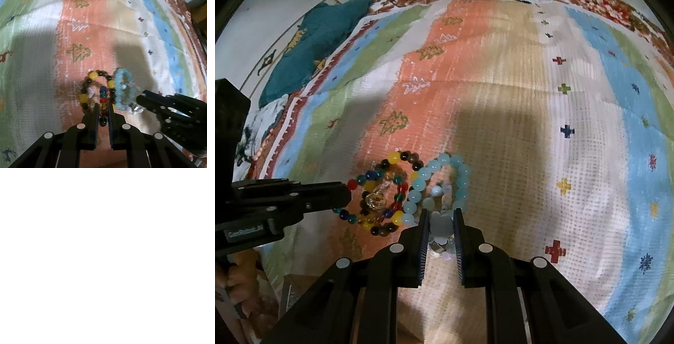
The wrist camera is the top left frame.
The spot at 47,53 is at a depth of 0.149 m.
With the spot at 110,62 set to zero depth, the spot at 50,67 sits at -0.047 m.
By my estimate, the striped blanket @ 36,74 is 0.136 m from the camera.
